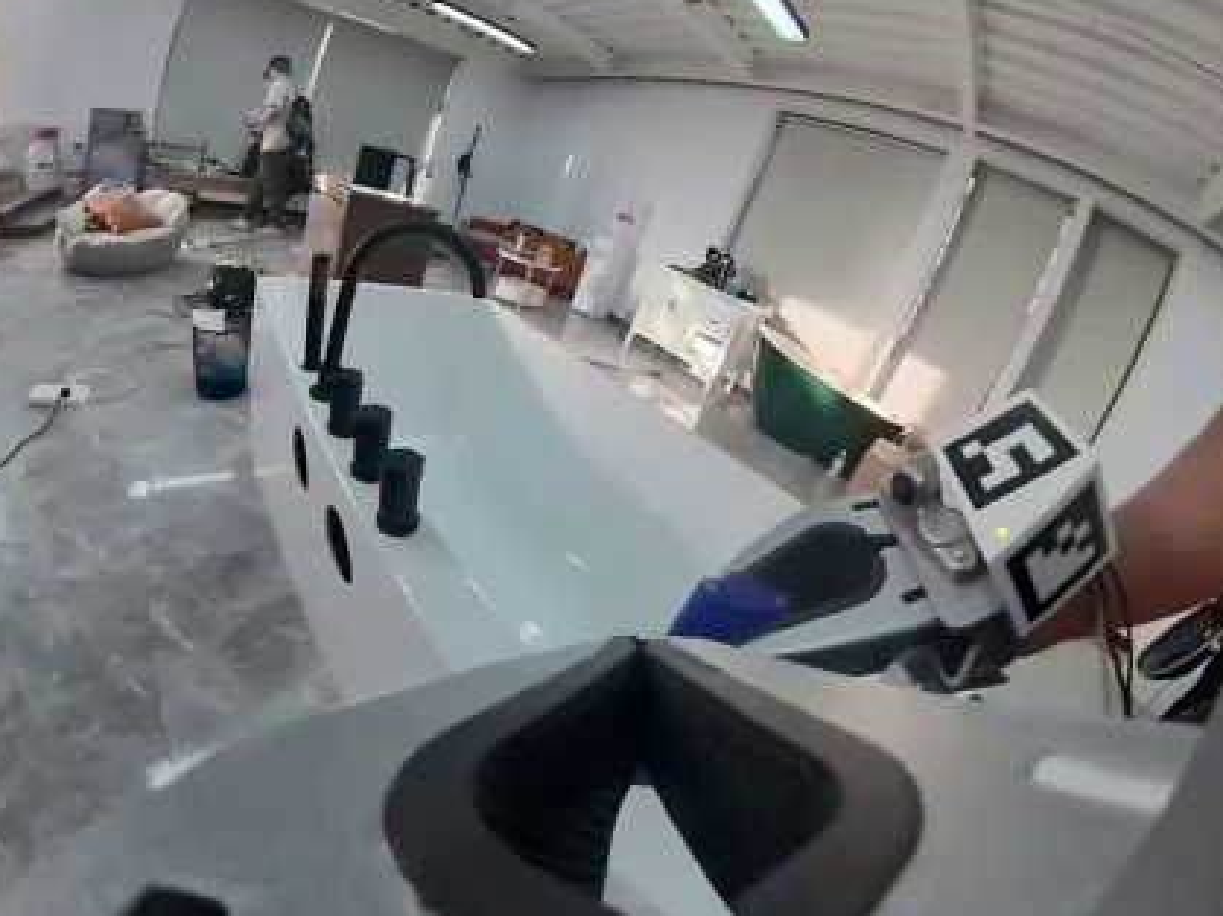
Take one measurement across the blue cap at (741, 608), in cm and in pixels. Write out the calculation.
Actual size ≈ 5.6 cm
Endpoints: (681, 608), (792, 608)
Size in pixels = 792 - 681 = 111 px
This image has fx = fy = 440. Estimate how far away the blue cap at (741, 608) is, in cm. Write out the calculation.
Depth = focal length · actual size / size in pixels = 440 · 5.6 / 111 = 22.2 cm
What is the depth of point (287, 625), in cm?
76.1
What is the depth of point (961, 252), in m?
2.848
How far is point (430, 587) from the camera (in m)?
0.392
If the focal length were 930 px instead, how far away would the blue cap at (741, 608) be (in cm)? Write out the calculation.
Depth = focal length · actual size / size in pixels = 930 · 5.6 / 111 = 46.9 cm
